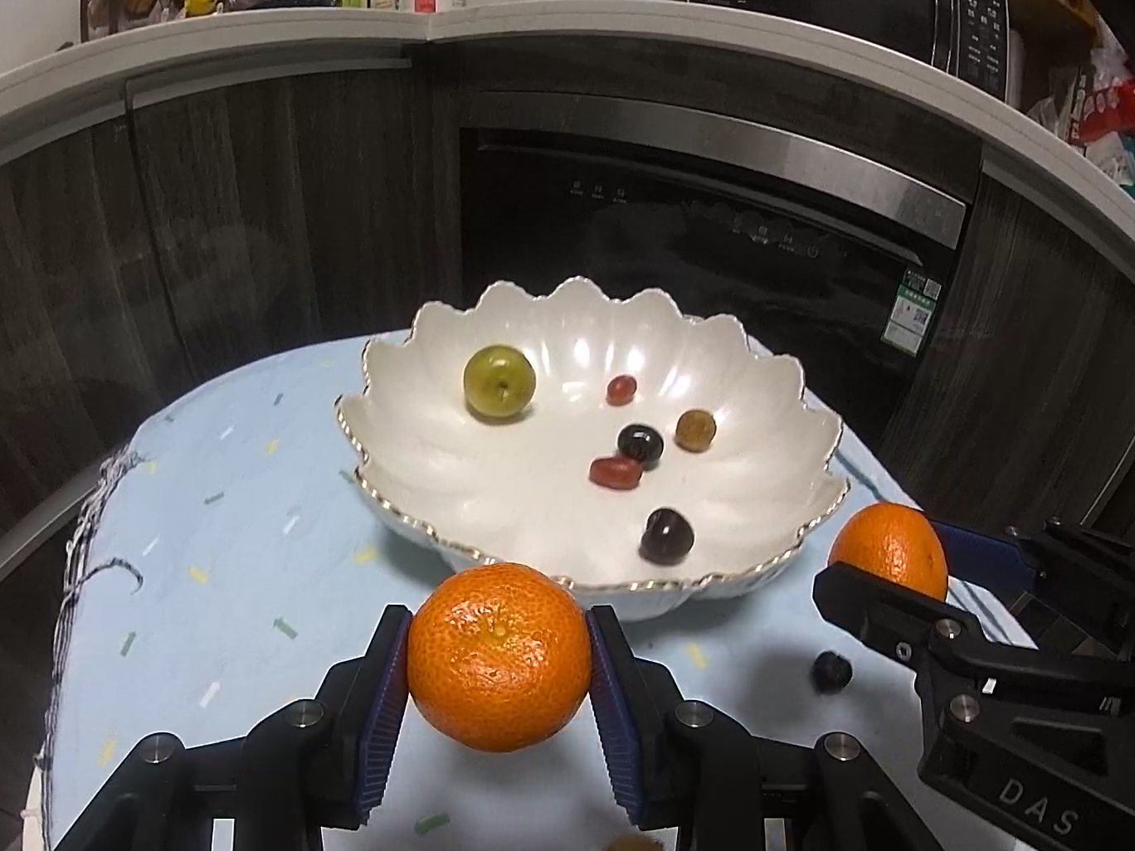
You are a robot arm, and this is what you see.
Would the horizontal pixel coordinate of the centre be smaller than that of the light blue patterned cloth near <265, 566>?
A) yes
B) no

B

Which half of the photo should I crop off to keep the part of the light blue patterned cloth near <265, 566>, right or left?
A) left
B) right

B

